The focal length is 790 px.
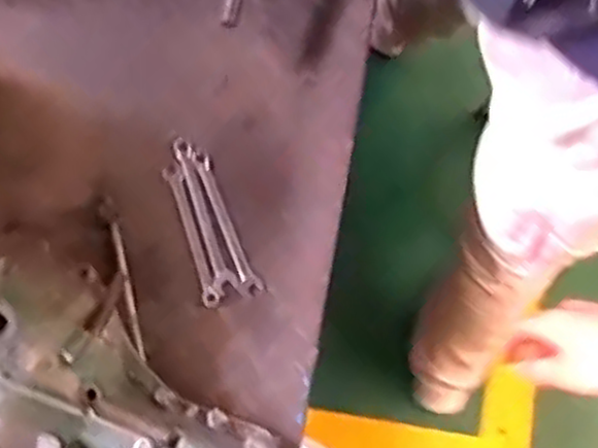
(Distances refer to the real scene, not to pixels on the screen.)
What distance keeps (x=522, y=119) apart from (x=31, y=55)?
1.761 ft

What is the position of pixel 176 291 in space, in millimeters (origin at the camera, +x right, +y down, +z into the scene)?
(-124, 69, 800)

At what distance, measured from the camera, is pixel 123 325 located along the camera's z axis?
768mm

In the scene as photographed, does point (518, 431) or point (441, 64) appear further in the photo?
point (441, 64)

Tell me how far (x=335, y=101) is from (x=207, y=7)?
0.182 m

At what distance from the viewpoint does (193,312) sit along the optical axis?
0.794 metres

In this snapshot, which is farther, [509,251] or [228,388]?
[509,251]

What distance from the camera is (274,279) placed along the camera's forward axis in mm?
815

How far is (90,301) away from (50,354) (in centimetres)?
7.6

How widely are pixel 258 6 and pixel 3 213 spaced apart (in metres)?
0.355

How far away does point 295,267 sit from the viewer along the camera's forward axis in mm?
816

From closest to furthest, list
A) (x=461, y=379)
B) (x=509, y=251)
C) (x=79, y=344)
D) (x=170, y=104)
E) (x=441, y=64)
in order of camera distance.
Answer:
(x=79, y=344), (x=170, y=104), (x=509, y=251), (x=461, y=379), (x=441, y=64)

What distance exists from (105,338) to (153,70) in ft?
0.988

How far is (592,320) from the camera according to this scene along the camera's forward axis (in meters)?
0.582

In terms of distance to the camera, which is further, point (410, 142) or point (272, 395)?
point (410, 142)

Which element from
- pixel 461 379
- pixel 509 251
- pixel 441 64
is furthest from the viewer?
pixel 441 64

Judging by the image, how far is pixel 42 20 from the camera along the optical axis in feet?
2.801

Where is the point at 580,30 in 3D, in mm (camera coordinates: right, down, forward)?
(239, -164, 679)

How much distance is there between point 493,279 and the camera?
1.072 m

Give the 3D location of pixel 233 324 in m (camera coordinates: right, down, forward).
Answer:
(-0.067, 0.103, 0.799)

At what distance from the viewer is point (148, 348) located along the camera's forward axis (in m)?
0.778

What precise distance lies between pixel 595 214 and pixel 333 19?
0.372 metres

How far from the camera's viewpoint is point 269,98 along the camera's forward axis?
86.0 centimetres
